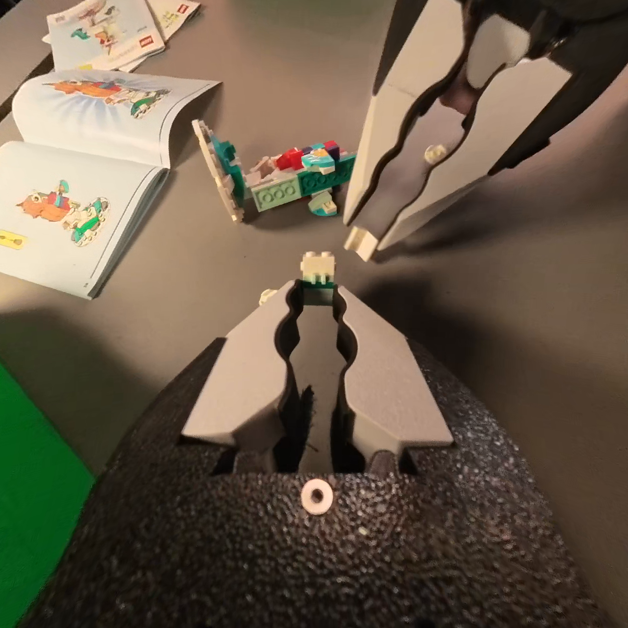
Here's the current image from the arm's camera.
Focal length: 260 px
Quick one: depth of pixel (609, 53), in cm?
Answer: The depth is 10.1 cm.
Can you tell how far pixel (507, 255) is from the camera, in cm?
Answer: Looks like 17.0 cm.
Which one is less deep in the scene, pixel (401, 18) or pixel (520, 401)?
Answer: Closer: pixel (401, 18)
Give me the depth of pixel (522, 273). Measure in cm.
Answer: 16.5 cm from the camera.
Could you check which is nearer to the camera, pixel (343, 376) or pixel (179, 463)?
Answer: Pixel (179, 463) is nearer the lens.
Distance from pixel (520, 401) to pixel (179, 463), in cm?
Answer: It's about 16.4 cm.
